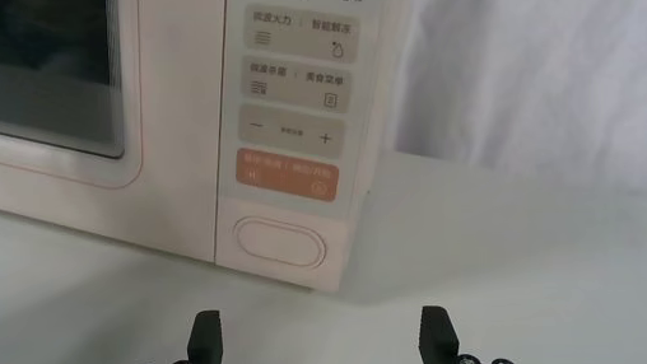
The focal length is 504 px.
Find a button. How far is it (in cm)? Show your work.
Location: (279, 242)
Opposite edges: (235, 231), (325, 252)
Apparent span = √((325 - 235)² + (252 - 231)²) = 92 px
Actual span ≈ 5.7 cm
Depth = focal length × actual span / apparent span = 504 × 5.7 / 92 = 31.2 cm
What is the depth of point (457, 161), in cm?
63.3
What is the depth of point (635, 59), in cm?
54.3
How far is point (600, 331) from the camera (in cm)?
32.7
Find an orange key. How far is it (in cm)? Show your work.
Location: (286, 174)
Opposite edges: (238, 164), (337, 184)
Apparent span = √((337 - 238)² + (184 - 164)²) = 101 px
Actual span ≈ 5.8 cm
Depth = focal length × actual span / apparent span = 504 × 5.8 / 101 = 28.9 cm
